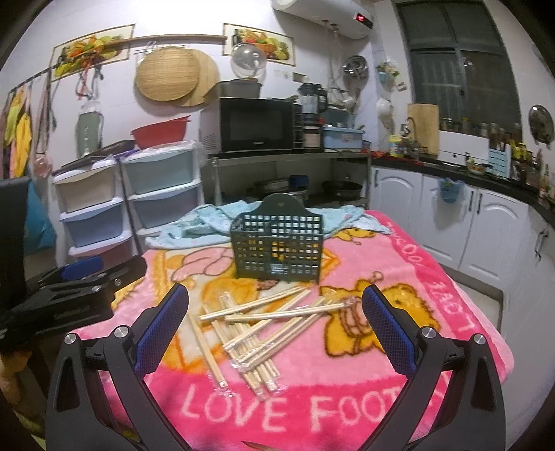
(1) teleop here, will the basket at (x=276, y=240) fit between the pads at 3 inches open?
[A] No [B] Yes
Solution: A
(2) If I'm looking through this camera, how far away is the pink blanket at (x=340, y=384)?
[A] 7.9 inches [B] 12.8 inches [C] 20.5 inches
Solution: A
